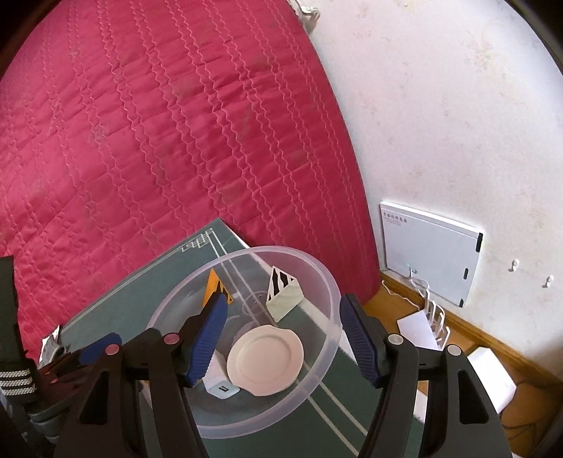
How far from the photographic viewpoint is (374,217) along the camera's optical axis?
814mm

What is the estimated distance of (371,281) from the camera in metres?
0.93

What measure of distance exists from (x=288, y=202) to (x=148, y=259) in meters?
0.42

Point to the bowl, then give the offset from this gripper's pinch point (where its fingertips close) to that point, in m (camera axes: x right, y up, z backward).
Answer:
[327,282], offset (0.039, -0.002, -0.059)

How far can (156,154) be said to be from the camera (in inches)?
16.61

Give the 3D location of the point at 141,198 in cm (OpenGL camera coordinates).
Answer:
(-33.7, 9.6, -43.7)

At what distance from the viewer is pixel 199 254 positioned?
15.83 inches

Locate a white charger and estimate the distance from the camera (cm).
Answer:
(221,387), 14.1 cm

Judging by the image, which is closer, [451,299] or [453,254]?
[453,254]

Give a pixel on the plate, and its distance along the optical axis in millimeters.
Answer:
(265, 359), 156 millimeters

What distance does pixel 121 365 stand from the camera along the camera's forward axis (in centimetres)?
5.2

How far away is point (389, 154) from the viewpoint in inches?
23.14

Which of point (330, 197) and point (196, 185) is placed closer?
point (196, 185)

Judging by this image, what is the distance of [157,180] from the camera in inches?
17.45

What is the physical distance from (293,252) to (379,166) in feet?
1.89

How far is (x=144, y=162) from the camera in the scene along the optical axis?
41.3 centimetres

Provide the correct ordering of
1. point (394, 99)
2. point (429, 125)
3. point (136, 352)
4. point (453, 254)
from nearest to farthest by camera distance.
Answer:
point (136, 352) → point (429, 125) → point (394, 99) → point (453, 254)

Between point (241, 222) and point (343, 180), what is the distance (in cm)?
37.2

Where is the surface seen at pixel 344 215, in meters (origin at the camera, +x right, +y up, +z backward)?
(0.217, 0.080, -0.730)

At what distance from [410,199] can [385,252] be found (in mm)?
298
